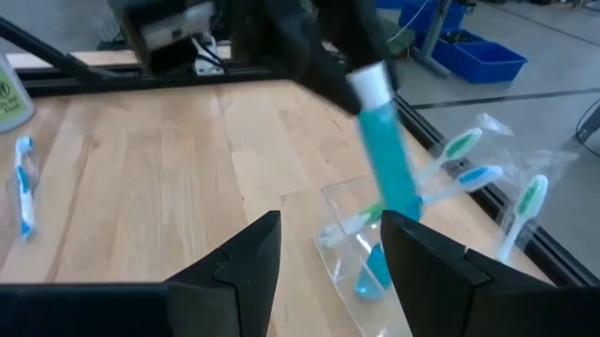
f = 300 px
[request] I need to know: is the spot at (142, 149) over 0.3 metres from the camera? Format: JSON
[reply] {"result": true}
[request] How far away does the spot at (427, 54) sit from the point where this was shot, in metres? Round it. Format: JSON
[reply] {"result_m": 2.77}
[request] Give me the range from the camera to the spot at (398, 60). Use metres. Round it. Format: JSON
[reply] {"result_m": 2.89}
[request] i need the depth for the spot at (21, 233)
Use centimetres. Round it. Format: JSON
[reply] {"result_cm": 31}
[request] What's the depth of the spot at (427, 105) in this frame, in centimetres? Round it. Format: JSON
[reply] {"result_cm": 227}
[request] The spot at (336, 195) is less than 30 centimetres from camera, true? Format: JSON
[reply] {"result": false}
